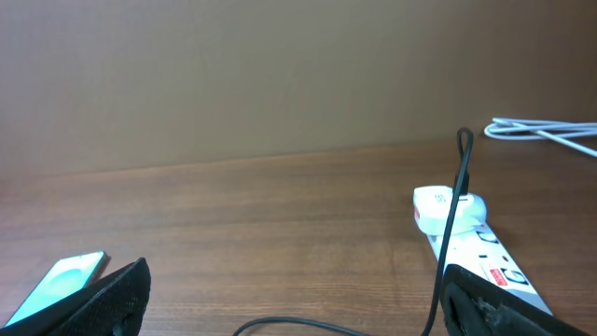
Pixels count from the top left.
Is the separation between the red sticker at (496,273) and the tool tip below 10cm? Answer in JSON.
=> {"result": false}
